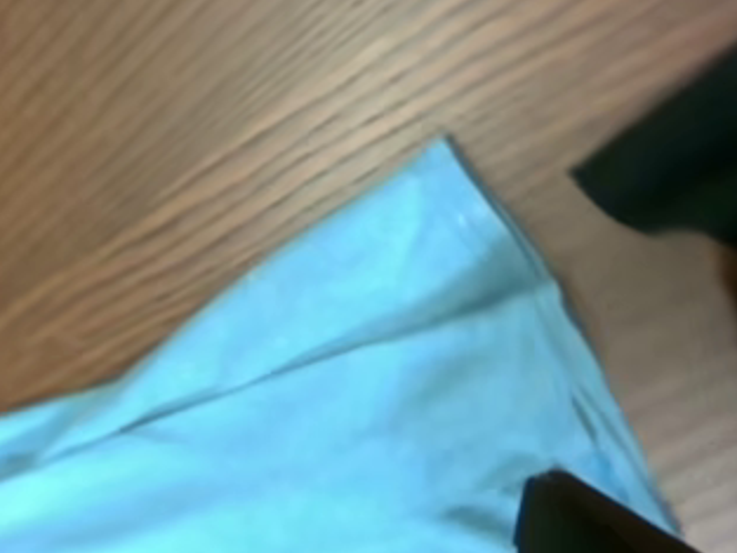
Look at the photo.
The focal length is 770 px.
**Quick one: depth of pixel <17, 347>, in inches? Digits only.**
13.9

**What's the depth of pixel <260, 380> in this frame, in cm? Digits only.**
33.3

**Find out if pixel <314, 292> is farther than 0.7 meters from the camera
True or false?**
False.

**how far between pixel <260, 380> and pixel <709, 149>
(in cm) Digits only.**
19.1

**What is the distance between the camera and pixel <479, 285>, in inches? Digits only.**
12.1

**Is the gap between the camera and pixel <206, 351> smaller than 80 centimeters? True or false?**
True.

